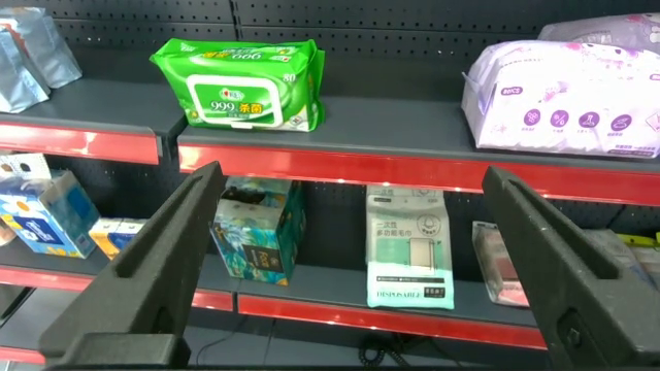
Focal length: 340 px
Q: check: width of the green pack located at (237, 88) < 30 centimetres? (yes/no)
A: Yes
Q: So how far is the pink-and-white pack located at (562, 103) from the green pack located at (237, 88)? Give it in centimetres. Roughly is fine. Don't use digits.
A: Thirty-seven centimetres
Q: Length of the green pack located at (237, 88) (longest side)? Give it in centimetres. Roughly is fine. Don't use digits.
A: Eighteen centimetres
